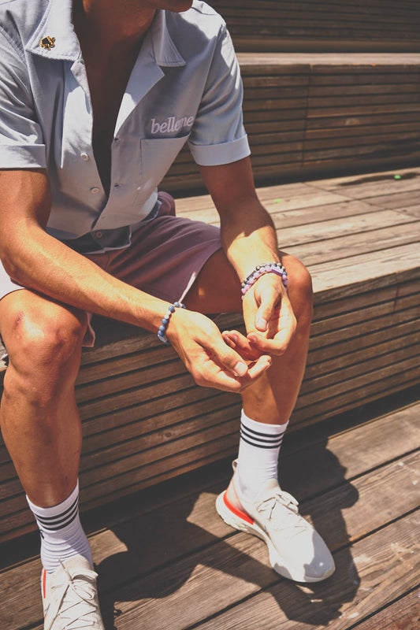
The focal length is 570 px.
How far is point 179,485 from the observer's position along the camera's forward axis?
1636mm

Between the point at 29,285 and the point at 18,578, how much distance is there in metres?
0.71

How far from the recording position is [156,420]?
1506mm

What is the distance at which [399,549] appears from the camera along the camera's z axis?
142cm

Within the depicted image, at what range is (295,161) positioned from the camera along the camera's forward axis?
112 inches

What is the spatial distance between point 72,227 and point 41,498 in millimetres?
588

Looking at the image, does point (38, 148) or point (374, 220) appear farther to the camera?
point (374, 220)

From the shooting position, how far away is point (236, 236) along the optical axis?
4.40 feet

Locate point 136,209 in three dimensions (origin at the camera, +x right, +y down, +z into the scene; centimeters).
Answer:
(-17, -25, 134)

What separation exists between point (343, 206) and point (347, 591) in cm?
160

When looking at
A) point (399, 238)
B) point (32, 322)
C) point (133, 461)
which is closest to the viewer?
point (32, 322)

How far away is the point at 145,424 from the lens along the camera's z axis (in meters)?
1.49

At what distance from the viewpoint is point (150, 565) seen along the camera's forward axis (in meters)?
1.37

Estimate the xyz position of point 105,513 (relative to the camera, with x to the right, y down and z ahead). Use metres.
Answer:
(-0.28, 0.53, 1.53)

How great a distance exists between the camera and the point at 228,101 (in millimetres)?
1342

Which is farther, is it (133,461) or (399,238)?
(399,238)

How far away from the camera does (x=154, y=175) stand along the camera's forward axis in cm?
132

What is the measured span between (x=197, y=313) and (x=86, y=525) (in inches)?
29.0

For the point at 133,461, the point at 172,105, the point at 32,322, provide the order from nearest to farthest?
the point at 32,322
the point at 172,105
the point at 133,461

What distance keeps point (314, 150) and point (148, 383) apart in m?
1.88

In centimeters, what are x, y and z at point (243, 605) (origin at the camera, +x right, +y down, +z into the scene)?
(8, 65, 127)

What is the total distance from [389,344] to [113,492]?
3.31 ft

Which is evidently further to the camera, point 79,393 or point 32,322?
point 79,393
